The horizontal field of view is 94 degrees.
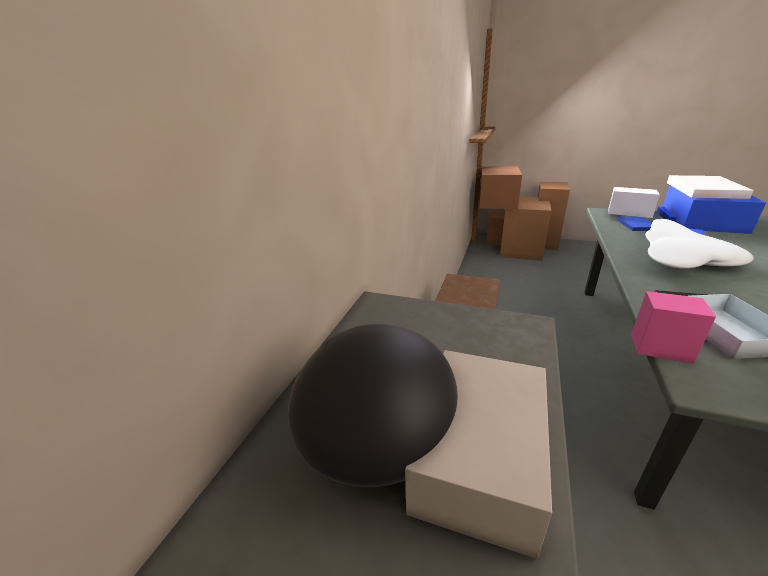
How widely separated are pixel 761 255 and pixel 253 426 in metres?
2.995

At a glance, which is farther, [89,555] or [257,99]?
[257,99]

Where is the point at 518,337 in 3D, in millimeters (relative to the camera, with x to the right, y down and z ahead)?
(405, 149, 1082)

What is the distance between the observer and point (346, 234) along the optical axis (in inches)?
45.98

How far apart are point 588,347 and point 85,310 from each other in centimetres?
297.7

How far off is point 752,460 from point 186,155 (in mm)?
2788

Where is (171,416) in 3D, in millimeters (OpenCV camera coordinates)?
(-362, 219, 612)

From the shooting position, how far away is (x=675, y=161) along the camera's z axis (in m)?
3.831

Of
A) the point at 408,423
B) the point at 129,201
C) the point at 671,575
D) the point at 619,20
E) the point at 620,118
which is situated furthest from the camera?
the point at 620,118

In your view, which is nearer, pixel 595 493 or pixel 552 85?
pixel 595 493

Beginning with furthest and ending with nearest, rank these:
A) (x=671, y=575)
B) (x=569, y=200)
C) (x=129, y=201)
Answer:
(x=569, y=200), (x=671, y=575), (x=129, y=201)

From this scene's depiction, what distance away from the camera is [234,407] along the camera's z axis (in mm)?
760

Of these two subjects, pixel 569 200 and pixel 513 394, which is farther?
pixel 569 200

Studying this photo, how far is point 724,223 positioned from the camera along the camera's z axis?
252.3 centimetres

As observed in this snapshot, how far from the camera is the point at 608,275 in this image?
3.676 m

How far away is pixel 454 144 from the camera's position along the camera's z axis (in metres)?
2.775

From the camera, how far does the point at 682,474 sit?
1.808 meters

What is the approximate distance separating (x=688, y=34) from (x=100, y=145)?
484.5 cm

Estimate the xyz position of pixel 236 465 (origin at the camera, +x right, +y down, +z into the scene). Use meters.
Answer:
(-0.307, 0.369, 0.748)

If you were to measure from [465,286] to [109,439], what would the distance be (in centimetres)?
193.5

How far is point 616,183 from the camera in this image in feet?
13.471

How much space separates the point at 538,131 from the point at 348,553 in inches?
179.67

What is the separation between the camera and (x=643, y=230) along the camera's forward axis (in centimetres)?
263.7
